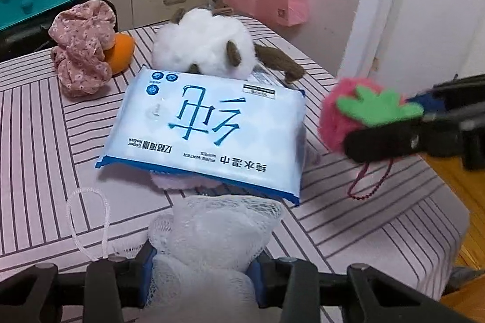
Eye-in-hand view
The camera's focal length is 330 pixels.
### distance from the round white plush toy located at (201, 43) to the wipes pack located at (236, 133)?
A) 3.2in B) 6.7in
A

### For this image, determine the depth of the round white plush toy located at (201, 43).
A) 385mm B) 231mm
B

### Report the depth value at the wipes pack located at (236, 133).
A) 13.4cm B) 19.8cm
B

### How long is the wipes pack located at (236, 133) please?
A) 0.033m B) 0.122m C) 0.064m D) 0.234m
B

